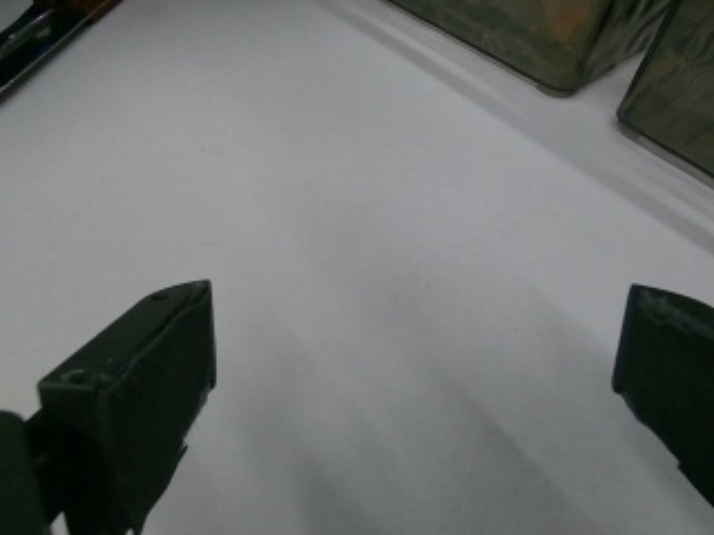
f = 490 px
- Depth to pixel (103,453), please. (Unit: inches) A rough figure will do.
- About 2 inches.
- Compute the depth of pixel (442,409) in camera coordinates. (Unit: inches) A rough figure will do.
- Depth: 5 inches.
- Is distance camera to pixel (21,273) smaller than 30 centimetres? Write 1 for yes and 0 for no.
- 1
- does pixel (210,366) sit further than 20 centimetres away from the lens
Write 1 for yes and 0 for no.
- 0
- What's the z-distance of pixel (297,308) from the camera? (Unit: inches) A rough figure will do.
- That's 6 inches.
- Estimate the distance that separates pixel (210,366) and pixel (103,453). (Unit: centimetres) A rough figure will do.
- 3 centimetres
